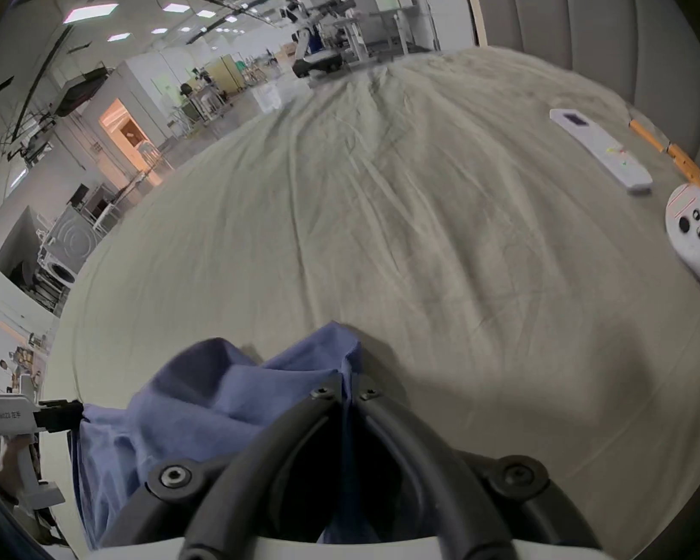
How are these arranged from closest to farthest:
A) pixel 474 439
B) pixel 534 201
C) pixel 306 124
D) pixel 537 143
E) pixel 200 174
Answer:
pixel 474 439, pixel 534 201, pixel 537 143, pixel 306 124, pixel 200 174

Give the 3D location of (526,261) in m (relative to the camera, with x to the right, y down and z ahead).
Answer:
(0.113, -0.011, 0.128)

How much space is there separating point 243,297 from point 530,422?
0.213 m

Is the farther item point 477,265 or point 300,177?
point 300,177

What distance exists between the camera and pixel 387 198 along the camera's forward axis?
7.49 inches

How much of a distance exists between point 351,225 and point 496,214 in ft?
0.364

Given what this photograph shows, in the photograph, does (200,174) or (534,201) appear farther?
(200,174)

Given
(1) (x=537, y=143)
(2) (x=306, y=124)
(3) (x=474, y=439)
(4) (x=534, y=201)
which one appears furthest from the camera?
(2) (x=306, y=124)

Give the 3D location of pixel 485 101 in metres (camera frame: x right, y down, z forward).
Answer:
(0.183, -0.236, 0.232)

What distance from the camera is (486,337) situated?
118 mm

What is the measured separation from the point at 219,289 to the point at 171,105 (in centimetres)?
724.3

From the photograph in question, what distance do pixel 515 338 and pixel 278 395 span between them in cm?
13.6

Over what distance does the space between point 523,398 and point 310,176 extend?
0.265 meters

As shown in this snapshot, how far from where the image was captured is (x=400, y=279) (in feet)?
0.498

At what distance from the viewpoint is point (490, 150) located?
0.184m

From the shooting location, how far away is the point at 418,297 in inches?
5.60

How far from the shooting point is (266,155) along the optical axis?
1.060 ft

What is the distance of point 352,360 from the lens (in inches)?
4.93

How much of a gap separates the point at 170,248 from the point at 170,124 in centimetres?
681.2

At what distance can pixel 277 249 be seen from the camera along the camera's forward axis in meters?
0.202

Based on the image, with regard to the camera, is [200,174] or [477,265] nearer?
[477,265]

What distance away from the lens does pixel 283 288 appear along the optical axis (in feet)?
0.582

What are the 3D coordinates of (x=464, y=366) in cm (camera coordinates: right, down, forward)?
(6.1, 4.6, 11.5)
